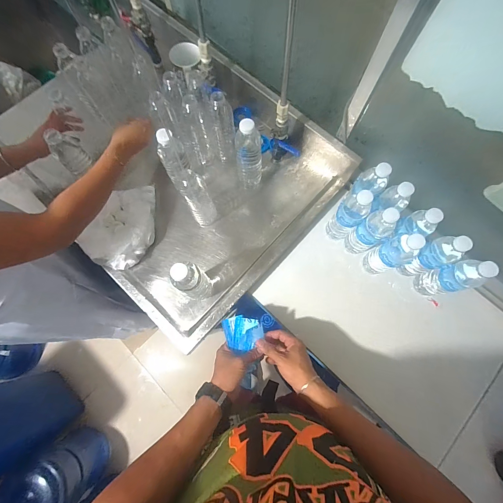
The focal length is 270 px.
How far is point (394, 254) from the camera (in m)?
0.60
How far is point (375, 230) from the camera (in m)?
0.61
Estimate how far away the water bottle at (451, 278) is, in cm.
61.8
